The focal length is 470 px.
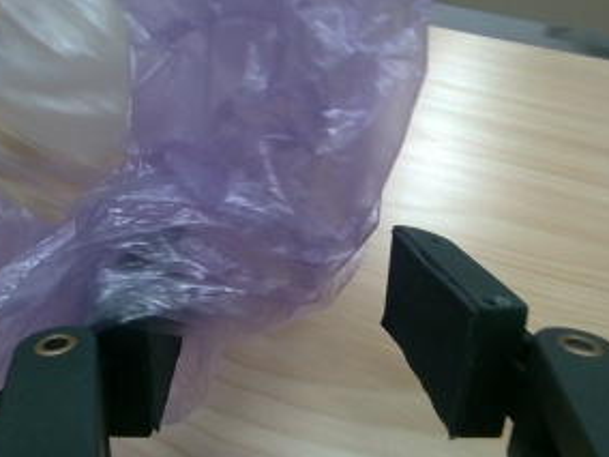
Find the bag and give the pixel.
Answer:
(226, 170)

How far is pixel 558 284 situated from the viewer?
8.87 inches

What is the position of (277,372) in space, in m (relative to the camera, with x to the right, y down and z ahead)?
(-0.010, 0.054, 0.173)

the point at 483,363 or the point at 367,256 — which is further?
the point at 367,256

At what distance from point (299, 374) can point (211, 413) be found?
0.116ft

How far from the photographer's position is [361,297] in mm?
204

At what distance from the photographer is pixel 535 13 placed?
4.692ft

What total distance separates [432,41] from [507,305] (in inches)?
15.03

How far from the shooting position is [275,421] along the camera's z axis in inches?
6.31

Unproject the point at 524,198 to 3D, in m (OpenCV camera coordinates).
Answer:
(0.118, -0.016, 0.268)

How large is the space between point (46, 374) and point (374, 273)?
0.559 feet

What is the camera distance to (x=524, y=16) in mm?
1442

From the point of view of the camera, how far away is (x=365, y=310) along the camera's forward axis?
199 millimetres

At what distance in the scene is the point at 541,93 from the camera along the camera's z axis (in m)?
0.362

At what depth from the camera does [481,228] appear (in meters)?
0.245

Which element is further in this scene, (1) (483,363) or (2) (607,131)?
(2) (607,131)

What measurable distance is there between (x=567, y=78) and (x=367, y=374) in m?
0.320

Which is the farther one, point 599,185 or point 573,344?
point 599,185
